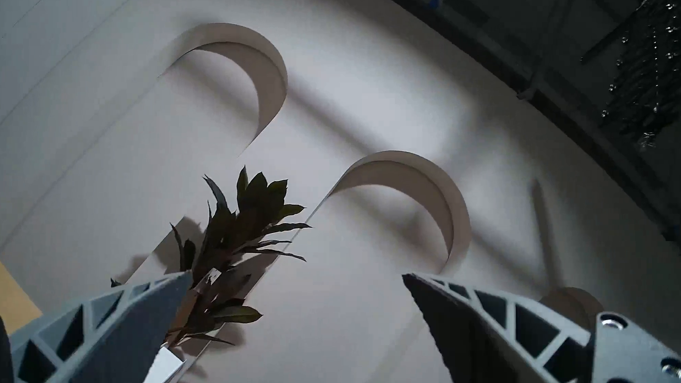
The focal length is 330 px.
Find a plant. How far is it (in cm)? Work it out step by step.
Location: (235, 234)
Opposite edges: (234, 322), (244, 167)
Size in pixels = sqrt((244 - 234)^2 + (322 - 167)^2) = 155 px
Physical size: about 71.3 cm
Depth = focal length * physical size / size in pixels = 330 * 71.3 / 155 = 151.8 cm
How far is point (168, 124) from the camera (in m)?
1.950
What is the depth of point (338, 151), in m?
1.810
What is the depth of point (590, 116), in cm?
346.0
